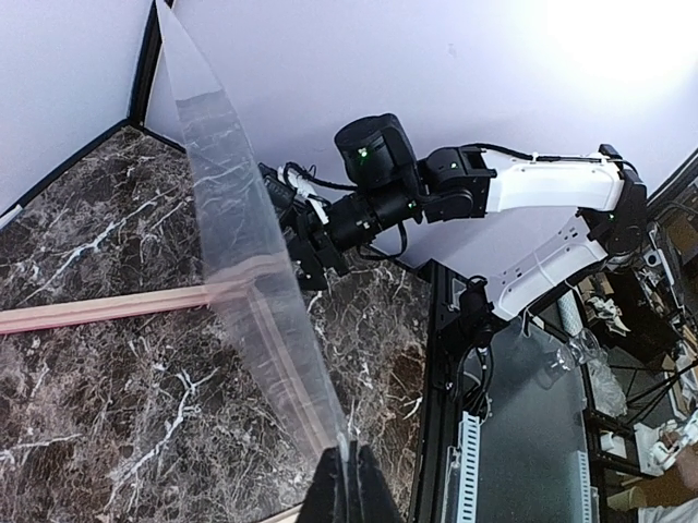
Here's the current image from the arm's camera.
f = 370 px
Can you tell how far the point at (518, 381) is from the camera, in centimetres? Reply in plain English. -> The point at (518, 381) sits 69.8 centimetres from the camera.
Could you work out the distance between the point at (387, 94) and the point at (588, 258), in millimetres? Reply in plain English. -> The distance of the point at (387, 94) from the point at (588, 258) is about 414 millimetres.
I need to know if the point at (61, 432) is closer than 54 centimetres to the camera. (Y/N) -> Y
